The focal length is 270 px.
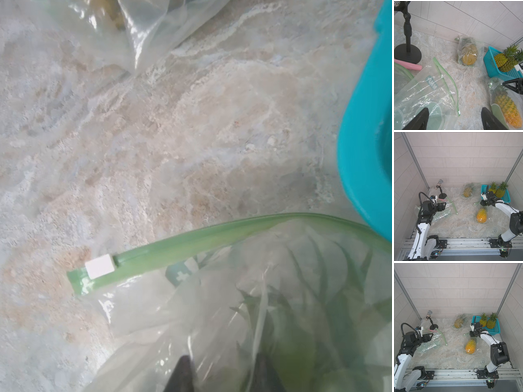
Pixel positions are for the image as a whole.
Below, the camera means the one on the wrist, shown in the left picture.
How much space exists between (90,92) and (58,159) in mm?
64

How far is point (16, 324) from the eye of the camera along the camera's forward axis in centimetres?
25.1

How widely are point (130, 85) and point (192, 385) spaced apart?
0.760 feet

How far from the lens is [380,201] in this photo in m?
0.092

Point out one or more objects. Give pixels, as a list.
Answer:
- white slider (99, 267)
- green zip strip (202, 238)
- zip-top bag (139, 354)

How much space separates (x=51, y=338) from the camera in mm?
239

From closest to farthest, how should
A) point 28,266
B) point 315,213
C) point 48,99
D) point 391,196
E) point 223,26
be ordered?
point 391,196, point 315,213, point 223,26, point 28,266, point 48,99

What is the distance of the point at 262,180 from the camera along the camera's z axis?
206mm

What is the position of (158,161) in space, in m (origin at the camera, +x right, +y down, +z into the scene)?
(-0.030, -0.026, 0.234)

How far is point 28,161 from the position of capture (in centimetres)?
27.3

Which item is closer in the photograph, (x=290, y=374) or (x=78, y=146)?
(x=290, y=374)

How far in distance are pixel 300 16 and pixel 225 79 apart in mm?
73

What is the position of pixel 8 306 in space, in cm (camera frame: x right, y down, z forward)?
(-16.4, 9.1, 25.6)

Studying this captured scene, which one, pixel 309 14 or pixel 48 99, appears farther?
pixel 48 99

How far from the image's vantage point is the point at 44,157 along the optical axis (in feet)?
0.882

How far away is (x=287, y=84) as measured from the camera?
0.211 m

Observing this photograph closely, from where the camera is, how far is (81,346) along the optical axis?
23.0 centimetres

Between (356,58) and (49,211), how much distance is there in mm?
278
